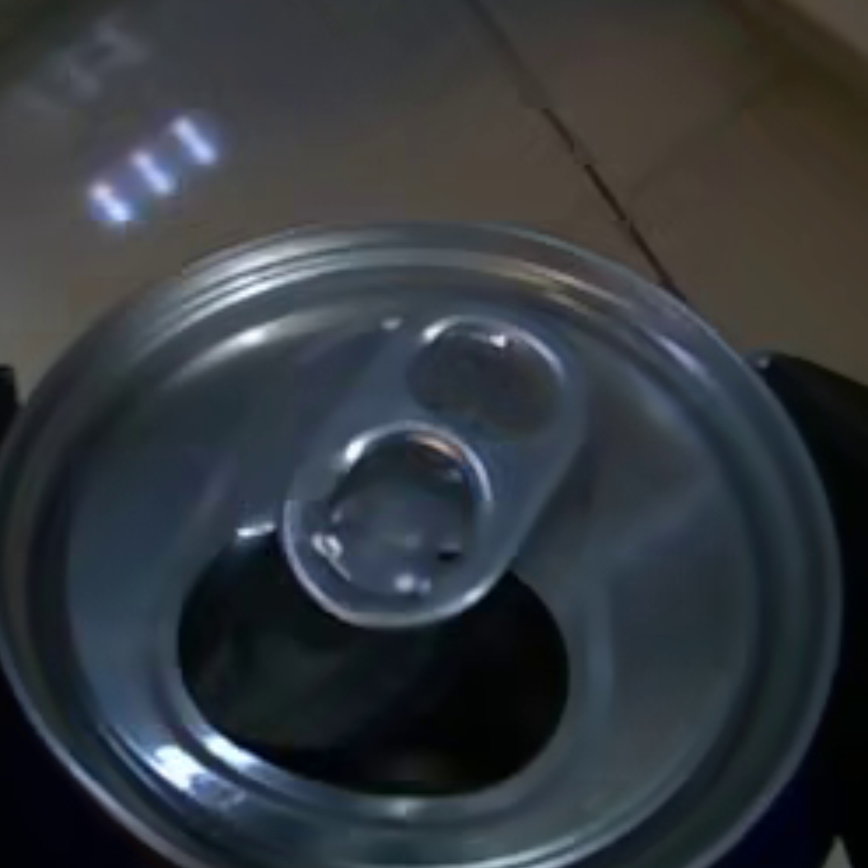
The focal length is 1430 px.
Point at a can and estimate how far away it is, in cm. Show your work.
Location: (383, 834)
Opposite edges: (1, 666), (834, 666)
Size in the image = 834 − 1 = 833 px
Real size ≈ 4.5 cm
Distance = focal length × real size ÷ size in the image = 1430 × 4.5 ÷ 833 = 7.7 cm
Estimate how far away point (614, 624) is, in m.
0.080
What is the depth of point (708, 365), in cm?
8.9
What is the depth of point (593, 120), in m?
0.709
